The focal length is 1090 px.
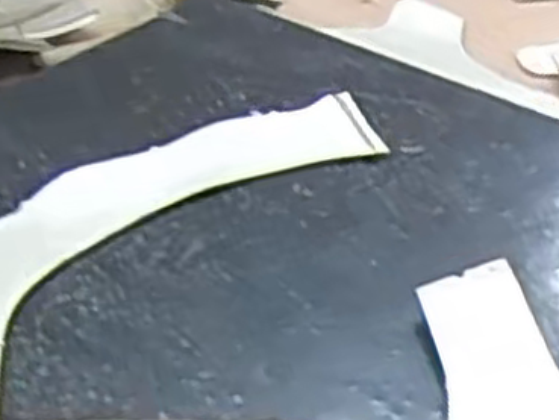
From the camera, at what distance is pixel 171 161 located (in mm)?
337

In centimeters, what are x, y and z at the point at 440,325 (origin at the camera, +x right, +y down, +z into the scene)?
(4.1, 3.0, 28.1)

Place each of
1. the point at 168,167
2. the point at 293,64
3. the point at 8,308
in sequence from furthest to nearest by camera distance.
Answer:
the point at 293,64 → the point at 168,167 → the point at 8,308

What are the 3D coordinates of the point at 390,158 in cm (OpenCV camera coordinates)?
(3.6, -1.7, 35.2)

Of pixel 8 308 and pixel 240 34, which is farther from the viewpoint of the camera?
pixel 240 34

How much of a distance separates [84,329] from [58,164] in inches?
2.95

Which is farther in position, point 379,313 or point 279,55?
point 279,55

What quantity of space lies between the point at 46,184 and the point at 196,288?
0.061 metres

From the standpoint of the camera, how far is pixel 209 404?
0.850 feet

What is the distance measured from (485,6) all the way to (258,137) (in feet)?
0.696

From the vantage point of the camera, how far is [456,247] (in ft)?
1.039

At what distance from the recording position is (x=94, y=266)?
0.296 meters

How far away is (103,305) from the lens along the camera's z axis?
285mm

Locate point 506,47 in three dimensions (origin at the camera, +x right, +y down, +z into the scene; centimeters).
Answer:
(10.3, -7.3, 49.2)

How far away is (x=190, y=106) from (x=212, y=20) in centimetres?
6.5

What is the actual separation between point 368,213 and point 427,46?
0.175 m

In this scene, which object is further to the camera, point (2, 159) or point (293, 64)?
point (293, 64)

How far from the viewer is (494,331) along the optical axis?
0.280 m

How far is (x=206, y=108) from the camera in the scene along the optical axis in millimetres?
373

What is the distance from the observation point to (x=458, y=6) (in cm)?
52.1

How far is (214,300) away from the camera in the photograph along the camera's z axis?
11.47 inches

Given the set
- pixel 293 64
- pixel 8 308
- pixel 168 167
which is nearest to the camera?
pixel 8 308

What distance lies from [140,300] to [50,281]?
0.024 metres
